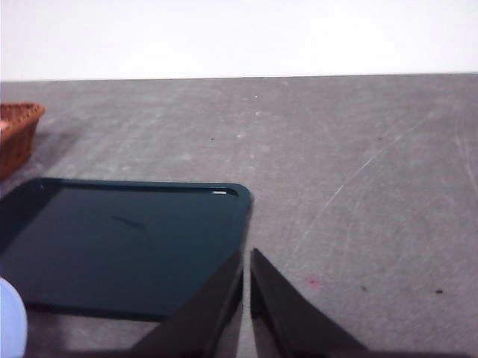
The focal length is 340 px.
1. Should the jaws be shifted right to match up with the basket at column 13, row 147? Write 1 for yes and 0 for no.
0
2. How much more forward travel do the fingers need to be level with the basket at column 13, row 147, in millimeters?
289
